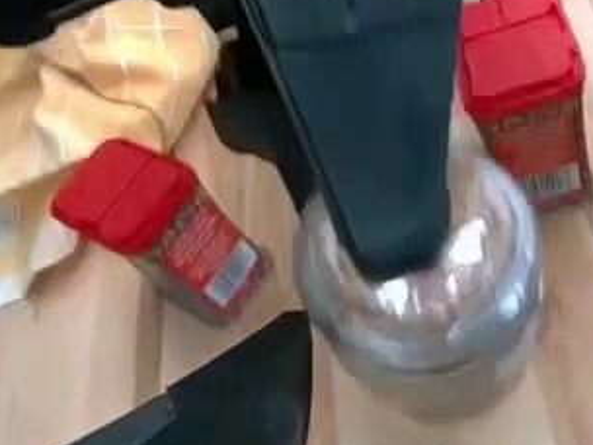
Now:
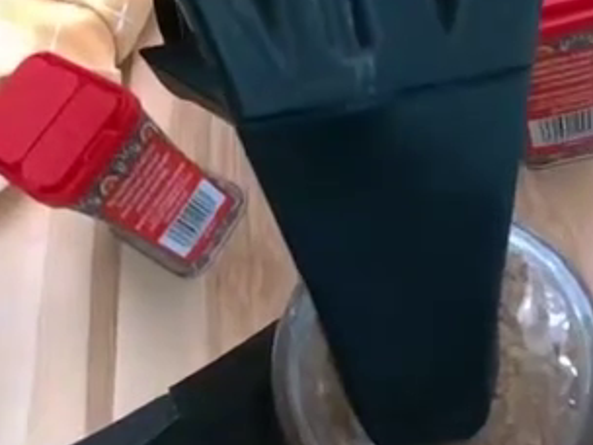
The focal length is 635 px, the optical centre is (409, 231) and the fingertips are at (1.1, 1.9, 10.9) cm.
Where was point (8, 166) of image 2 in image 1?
[88, 225]
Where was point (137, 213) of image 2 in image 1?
[189, 263]
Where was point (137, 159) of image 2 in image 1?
[191, 218]
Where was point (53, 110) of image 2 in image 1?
[126, 179]
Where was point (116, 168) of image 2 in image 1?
[175, 225]
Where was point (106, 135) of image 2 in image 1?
[169, 198]
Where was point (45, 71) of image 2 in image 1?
[118, 150]
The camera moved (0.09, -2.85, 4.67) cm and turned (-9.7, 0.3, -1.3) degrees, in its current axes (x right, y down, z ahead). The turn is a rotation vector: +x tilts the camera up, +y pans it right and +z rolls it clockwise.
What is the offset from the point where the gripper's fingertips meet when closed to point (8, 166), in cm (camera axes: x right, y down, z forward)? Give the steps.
Same point in image 1: (88, 225)
Lens distortion: small
With the camera's turn undone = (88, 225) rotated by (9.7, -0.3, 1.3) degrees = (80, 109)
Shift in x = 80 − 8 = 72 px
Pixels from centre = 80 − 409 = -329 px
Depth = (focal length × move right − pixels from centre × move ahead) ÷ shift = (635 × 0.09 − (-329) × 4.67) ÷ 72 = (57.15 − (-1536.43)) ÷ 72 = 1593.58 ÷ 72 = 22.1 cm
Right of the camera ≈ -14.1 cm
Down from the camera ≈ -2.3 cm
From the fingertips = (right, down, depth) − fingertips = (-14.1, -2.3, 22.1) − (1.1, 1.9, 10.9) = (-15.2, -4.2, 11.2) cm
Would the fingertips close on that exact spot? no
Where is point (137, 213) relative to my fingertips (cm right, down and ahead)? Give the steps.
Same point in image 1: (189, 263)
Lens distortion: small
With the camera's turn undone = (189, 263) rotated by (9.7, -0.3, 1.3) degrees = (184, 150)
Shift in y = 150 − 213 = -63 px
Pixels from centre = 150 − 231 = -81 px
Depth = (focal length × move down − pixels from centre × move ahead) ÷ shift = (635 × (-2.85) − (-81) × 4.67) ÷ (-63) = (-1809.75 − (-378.27)) ÷ (-63) = -1431.48 ÷ (-63) = 22.7 cm
Right of the camera = (x − centre x) × depth ÷ focal length = (137 − 409) × 22.7 ÷ 635 = -9.7 cm
Down from the camera = (y − centre y) × depth ÷ focal length = (213 − 231) × 22.7 ÷ 635 = -0.6 cm
From the fingertips = (right, down, depth) − fingertips = (-9.7, -0.6, 22.7) − (1.1, 1.9, 10.9) = (-10.8, -2.5, 11.8) cm
Would the fingertips close on that exact spot? no
